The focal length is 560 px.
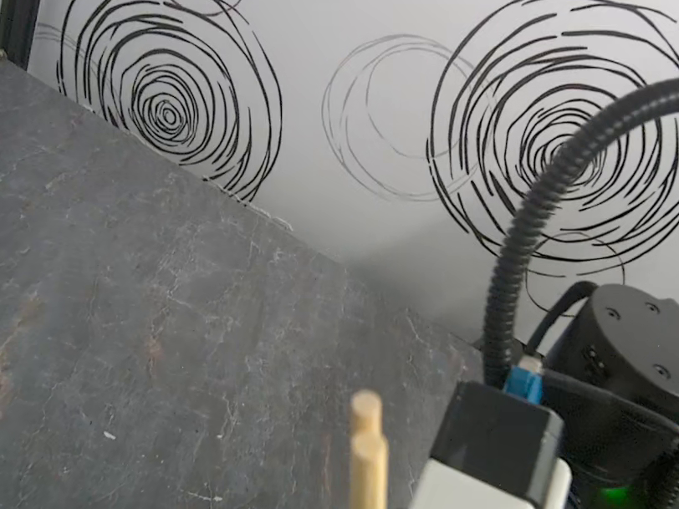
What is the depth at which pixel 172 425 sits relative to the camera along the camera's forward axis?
17.64 inches

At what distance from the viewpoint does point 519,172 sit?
0.653 m

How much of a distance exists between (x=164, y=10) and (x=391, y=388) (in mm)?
491

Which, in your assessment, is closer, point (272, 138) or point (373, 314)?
point (373, 314)

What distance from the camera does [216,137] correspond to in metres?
0.730

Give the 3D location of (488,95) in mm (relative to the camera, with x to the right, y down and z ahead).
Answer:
(170, -169, 621)

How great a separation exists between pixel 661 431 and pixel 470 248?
1.684ft

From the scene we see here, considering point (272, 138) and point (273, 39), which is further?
point (272, 138)

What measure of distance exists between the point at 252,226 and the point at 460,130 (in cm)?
26.9

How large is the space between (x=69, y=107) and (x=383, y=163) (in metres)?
0.385

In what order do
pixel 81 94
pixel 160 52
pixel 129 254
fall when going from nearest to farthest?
pixel 129 254 → pixel 160 52 → pixel 81 94

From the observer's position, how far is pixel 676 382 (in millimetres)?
210

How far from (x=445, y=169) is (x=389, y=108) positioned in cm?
9.7

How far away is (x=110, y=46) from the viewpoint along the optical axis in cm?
70.8

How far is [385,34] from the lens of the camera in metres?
0.618

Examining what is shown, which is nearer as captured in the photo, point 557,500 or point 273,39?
point 557,500

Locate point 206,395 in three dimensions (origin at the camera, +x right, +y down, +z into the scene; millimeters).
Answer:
(-110, 109, 481)

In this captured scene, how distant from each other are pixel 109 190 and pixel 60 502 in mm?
321

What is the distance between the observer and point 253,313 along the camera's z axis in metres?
0.575

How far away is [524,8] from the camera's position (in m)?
0.571

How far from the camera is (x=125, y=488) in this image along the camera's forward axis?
15.70 inches

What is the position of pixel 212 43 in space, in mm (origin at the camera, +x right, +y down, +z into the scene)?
(-153, -240, 674)

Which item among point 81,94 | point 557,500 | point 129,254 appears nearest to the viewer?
point 557,500
